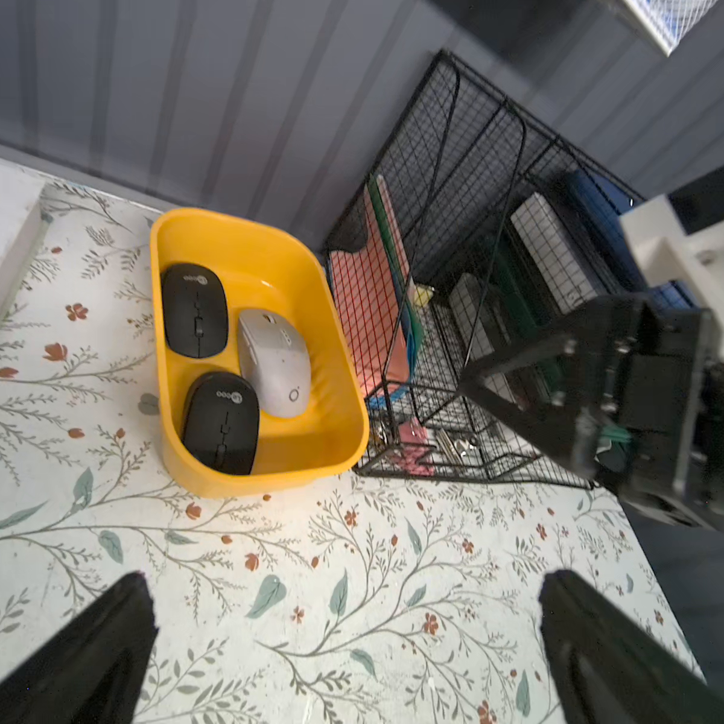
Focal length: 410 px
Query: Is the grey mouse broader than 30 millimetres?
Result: yes
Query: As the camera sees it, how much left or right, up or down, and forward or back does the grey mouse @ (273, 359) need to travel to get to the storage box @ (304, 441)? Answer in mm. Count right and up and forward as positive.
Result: +26, -70, +16
